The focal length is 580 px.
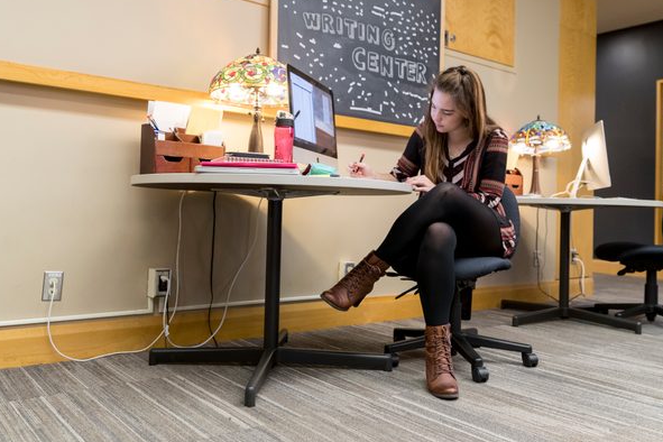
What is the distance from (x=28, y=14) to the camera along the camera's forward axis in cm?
213

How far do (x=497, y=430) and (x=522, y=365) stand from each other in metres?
0.76

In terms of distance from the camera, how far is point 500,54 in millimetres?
3795

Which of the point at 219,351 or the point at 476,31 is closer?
the point at 219,351

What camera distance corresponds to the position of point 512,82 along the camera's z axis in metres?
3.90

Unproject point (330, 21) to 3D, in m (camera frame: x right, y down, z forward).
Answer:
(-0.01, -1.01, 2.88)

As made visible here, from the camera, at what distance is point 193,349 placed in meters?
2.16

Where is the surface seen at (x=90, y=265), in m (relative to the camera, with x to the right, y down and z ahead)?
(-0.94, 0.17, 2.28)

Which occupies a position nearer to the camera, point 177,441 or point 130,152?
point 177,441

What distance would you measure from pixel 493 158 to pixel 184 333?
4.78 feet

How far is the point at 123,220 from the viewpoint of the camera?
2.35 meters

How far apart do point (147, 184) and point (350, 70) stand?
1.45m

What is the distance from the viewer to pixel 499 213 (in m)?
2.18

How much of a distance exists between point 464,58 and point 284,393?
2.53 metres

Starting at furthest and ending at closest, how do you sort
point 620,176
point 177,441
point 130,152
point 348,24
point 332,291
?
point 620,176, point 348,24, point 130,152, point 332,291, point 177,441

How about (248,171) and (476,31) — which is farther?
(476,31)

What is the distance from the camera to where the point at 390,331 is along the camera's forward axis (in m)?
2.91

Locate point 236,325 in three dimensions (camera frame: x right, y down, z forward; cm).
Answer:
(-43, 47, 263)

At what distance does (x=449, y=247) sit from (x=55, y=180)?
58.3 inches

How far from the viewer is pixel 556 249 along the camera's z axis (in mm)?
4235

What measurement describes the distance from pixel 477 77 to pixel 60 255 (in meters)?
1.71

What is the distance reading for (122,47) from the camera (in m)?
2.33

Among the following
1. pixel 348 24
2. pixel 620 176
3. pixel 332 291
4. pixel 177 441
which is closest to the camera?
pixel 177 441
